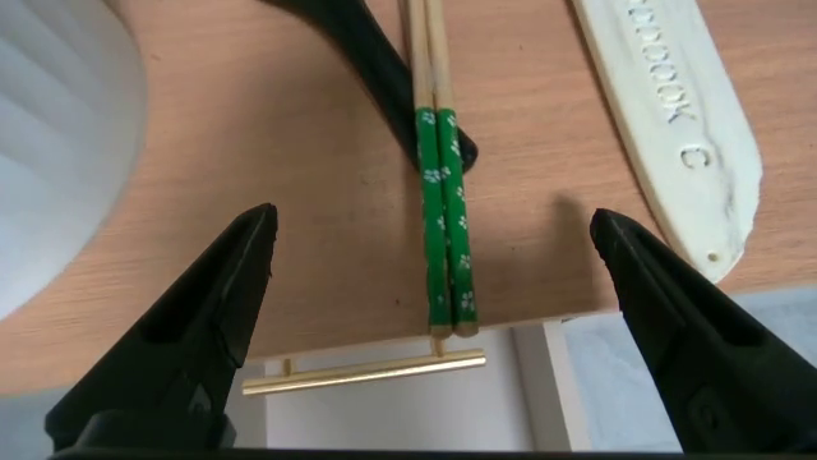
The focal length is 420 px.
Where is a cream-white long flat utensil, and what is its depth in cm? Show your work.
Position in the image: (670, 120)
Edge pixels: (626, 149), (740, 105)
Size in the image = √((740 − 626)² + (149 − 105)²) = 122 px
Actual size ≈ 4.7 cm
Distance = focal length × actual size ÷ size in the image = 420 × 4.7 ÷ 122 = 16.2 cm
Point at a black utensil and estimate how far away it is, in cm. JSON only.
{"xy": [370, 70], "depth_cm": 16.6}
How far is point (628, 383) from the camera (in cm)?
84.3
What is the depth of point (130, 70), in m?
0.167
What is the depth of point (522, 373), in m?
0.510
